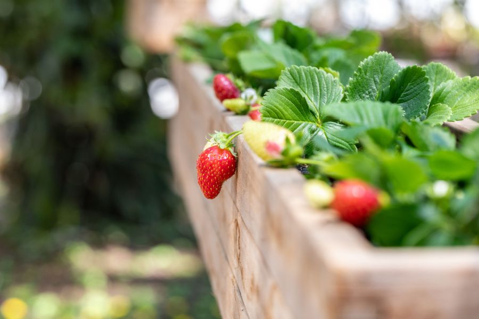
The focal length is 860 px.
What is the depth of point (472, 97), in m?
0.585
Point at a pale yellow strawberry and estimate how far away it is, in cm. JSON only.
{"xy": [266, 139], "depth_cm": 51.7}
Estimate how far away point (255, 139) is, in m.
0.527
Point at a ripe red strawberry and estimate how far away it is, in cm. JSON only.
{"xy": [216, 164], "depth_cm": 58.6}
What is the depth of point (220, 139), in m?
0.598
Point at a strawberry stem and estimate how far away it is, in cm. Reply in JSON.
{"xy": [309, 161], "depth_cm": 48.3}
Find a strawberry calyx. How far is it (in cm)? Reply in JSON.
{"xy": [222, 141], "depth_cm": 59.7}
